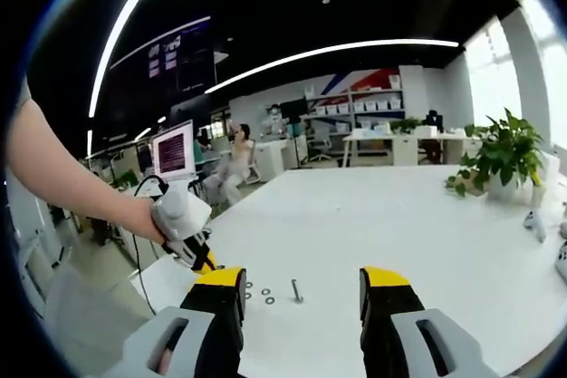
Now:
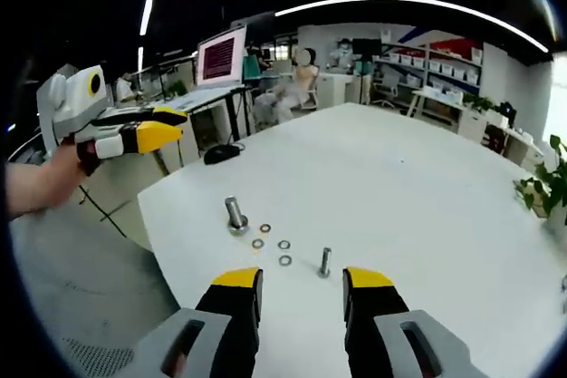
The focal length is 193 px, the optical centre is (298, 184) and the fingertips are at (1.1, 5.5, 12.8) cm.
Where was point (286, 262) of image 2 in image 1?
[271, 301]
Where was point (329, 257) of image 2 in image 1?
[297, 286]
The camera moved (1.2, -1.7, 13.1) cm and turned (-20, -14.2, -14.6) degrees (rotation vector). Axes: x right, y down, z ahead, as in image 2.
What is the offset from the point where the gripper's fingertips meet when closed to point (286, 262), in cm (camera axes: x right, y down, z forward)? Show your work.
Same point in image 1: (271, 301)
Lens distortion: too large to triangulate
Estimated depth ≈ 26.1 cm
Right of the camera ≈ -1.7 cm
Down from the camera ≈ 11.1 cm
Offset = (right, down, depth) − fingertips = (-1.7, 11.1, 26.1) − (1.1, 5.5, 12.8) = (-2.8, 5.6, 13.3) cm
Would the fingertips close on that exact spot? no
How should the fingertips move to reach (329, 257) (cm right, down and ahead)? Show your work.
Same point in image 1: (297, 286)
Lens distortion: too large to triangulate
Estimated depth ≈ 21.4 cm
Right of the camera ≈ 3.7 cm
Down from the camera ≈ 8.6 cm
Offset = (right, down, depth) − fingertips = (3.7, 8.6, 21.4) − (1.1, 5.5, 12.8) = (2.6, 3.1, 8.6) cm
Would the fingertips close on that exact spot? no
